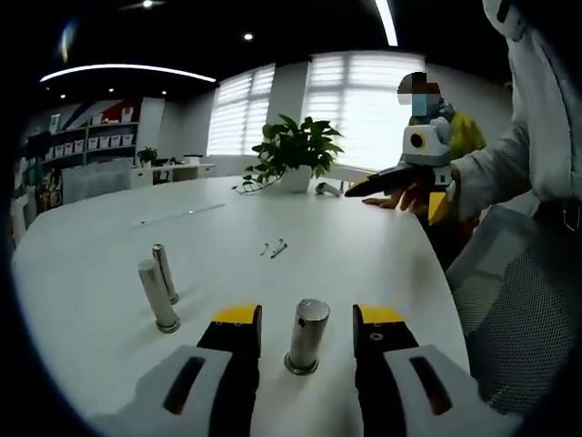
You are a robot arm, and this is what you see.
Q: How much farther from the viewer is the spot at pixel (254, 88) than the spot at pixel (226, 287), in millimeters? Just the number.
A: 2597
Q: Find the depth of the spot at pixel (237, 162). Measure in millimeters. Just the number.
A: 3170
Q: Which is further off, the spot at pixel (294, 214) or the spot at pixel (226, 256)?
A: spot at pixel (294, 214)
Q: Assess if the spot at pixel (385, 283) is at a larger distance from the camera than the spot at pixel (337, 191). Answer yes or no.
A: no
